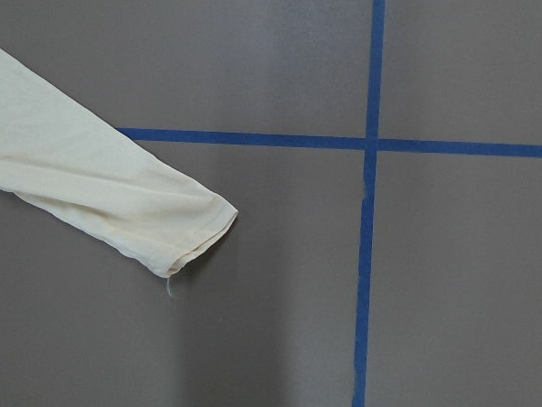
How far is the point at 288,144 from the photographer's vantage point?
1.157 ft

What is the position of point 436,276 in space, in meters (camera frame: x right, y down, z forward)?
(0.132, 0.058, 0.337)

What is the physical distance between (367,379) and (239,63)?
28.1 centimetres

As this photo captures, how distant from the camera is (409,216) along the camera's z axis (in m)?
0.34

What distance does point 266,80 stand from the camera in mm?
357

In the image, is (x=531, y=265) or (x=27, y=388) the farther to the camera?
(x=27, y=388)

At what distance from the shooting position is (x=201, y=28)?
1.196 feet

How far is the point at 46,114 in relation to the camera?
1.231 feet

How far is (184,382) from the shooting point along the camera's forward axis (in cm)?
35.4

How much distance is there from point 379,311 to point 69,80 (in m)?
0.33

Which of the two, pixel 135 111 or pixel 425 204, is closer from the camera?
pixel 425 204

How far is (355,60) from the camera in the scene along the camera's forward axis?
0.35 meters

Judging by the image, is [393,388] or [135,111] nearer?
[393,388]

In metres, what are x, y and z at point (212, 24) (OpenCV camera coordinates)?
(-0.051, -0.155, 0.364)

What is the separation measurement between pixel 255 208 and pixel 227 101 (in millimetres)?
95

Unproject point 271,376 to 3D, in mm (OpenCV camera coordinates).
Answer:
(1, 141, 346)

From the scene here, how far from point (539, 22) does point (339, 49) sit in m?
0.16

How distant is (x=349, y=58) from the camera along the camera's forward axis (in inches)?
13.79

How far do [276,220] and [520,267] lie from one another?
0.20 meters

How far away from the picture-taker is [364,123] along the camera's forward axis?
0.35 metres

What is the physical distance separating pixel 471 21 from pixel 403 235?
0.18 meters
